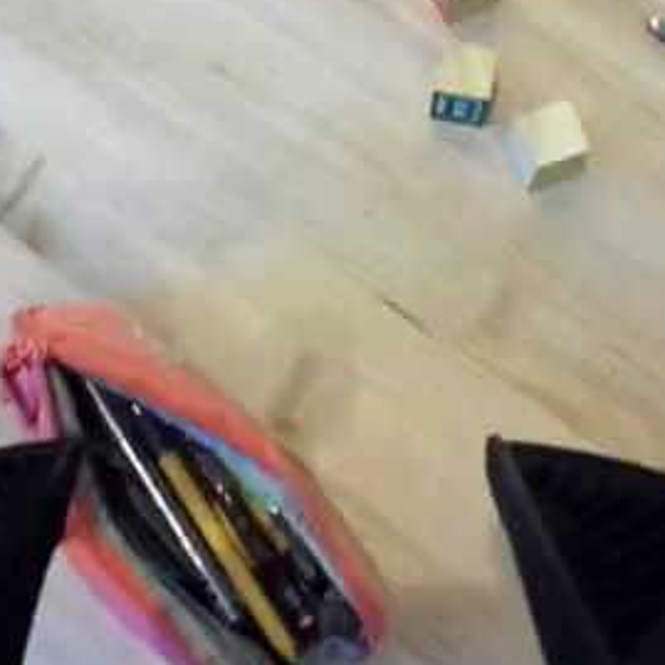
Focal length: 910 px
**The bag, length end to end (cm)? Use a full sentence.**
The longest measurement of the bag is around 19.7 centimetres.

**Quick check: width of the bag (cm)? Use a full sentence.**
For the bag, the width is 9.8 centimetres.

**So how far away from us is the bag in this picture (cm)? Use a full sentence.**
The bag lies at roughly 41.3 centimetres from the camera.

